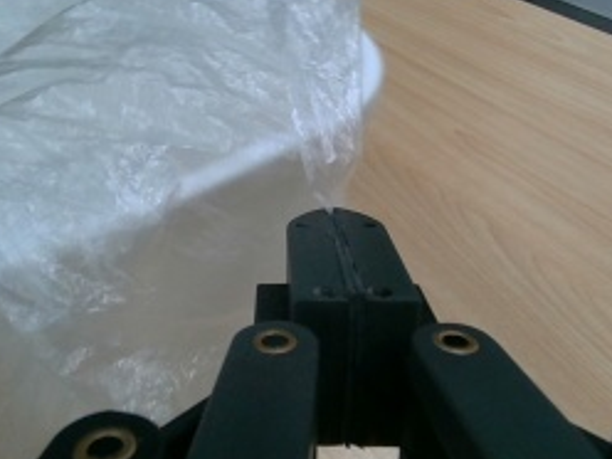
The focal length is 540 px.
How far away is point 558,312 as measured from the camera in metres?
0.269

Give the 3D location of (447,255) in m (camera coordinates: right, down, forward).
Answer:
(0.076, 0.014, 0.294)

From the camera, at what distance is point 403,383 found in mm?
79

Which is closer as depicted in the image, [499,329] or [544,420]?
[544,420]

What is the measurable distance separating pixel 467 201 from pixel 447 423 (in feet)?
0.912

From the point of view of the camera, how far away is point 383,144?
0.360 meters

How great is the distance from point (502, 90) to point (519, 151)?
0.244 feet

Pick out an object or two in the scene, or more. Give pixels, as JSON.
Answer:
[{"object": "bag", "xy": [324, 109]}]

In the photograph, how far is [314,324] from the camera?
0.261ft

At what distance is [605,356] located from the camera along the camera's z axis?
252 mm

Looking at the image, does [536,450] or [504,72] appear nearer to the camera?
[536,450]

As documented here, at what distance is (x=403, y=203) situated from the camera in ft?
1.052

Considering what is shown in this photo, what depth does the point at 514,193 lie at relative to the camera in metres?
0.328

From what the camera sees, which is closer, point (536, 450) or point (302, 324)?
point (536, 450)

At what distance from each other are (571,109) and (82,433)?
16.06 inches

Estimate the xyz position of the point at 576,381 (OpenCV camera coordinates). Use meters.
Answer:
(0.120, 0.068, 0.243)

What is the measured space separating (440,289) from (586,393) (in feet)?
0.255

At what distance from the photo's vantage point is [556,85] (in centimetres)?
41.1
